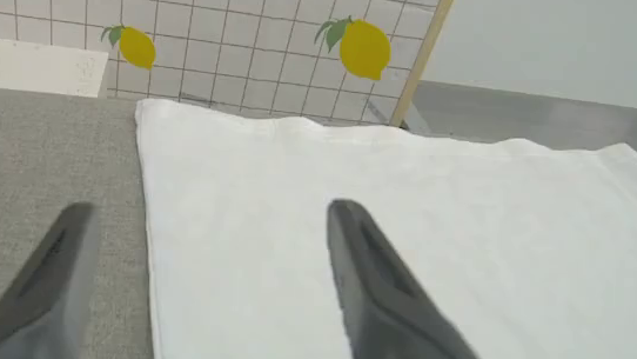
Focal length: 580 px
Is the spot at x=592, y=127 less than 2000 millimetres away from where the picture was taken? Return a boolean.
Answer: true
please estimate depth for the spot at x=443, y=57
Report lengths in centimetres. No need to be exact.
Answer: 114 centimetres from the camera.
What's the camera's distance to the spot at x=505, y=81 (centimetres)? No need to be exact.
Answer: Somewhere near 121 centimetres.
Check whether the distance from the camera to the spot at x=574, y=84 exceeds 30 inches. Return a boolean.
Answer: true
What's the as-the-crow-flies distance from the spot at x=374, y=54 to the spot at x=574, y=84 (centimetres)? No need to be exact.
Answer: 52 centimetres
